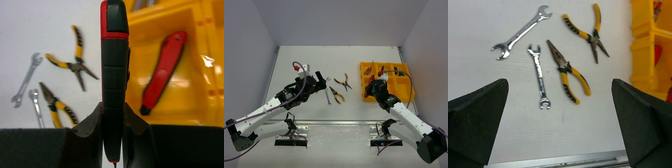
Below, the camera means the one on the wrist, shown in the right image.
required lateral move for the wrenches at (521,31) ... Left
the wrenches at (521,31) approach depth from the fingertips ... 217 mm
